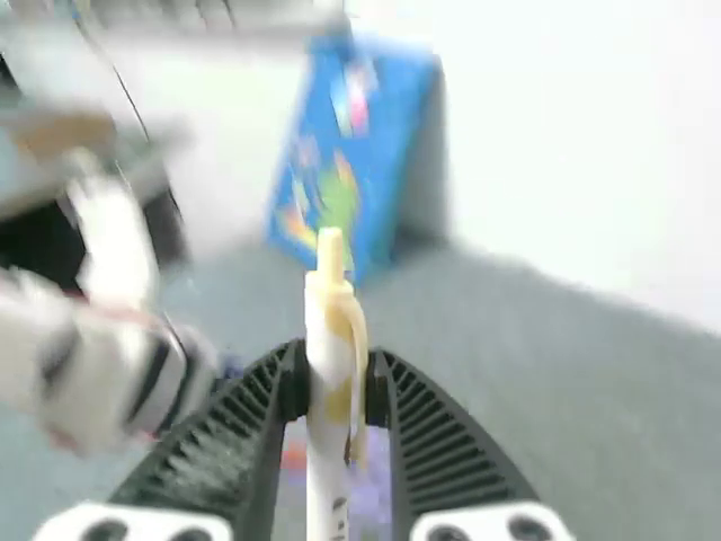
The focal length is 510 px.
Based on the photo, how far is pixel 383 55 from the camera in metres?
0.576

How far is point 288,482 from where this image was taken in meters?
0.403

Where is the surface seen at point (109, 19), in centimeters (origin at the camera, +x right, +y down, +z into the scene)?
(-51.8, -49.7, 100.6)

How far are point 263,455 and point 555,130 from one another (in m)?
0.474

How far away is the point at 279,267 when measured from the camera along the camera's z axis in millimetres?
657

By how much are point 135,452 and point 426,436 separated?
445 mm

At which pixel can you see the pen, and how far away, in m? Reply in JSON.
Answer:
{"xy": [330, 371], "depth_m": 0.127}

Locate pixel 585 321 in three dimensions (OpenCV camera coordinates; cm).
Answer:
(20.8, 4.9, 49.6)

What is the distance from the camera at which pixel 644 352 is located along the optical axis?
455 millimetres

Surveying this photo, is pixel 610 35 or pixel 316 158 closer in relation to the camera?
pixel 610 35

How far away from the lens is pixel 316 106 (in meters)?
0.636

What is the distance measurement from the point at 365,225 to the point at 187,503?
51.5cm

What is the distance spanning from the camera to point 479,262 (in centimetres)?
60.3

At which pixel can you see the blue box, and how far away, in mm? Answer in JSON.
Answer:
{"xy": [355, 169], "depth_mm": 597}

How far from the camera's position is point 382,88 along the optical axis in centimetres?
57.4

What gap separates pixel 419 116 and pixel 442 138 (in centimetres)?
4.4

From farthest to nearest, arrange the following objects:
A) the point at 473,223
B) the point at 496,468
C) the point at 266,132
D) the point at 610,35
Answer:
the point at 266,132 → the point at 473,223 → the point at 610,35 → the point at 496,468

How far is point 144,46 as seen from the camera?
0.937 m

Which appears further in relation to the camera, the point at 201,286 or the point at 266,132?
the point at 266,132
